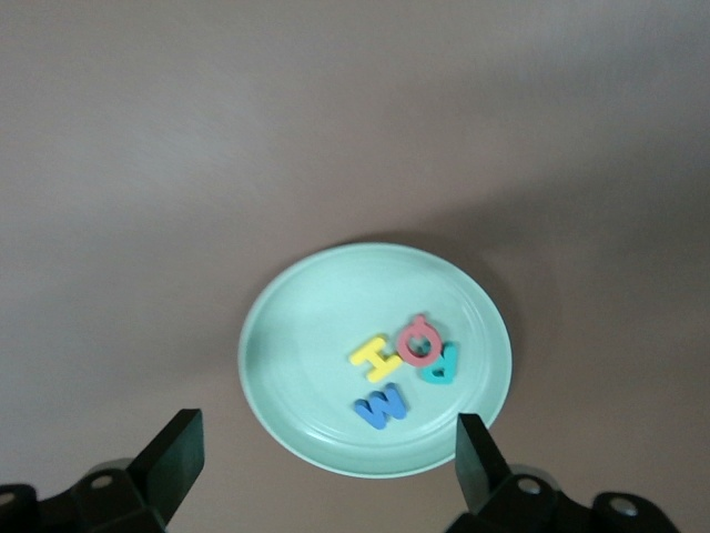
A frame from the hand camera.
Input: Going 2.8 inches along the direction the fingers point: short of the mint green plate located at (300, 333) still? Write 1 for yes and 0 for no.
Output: 1
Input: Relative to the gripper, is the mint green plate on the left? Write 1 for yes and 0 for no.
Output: 1
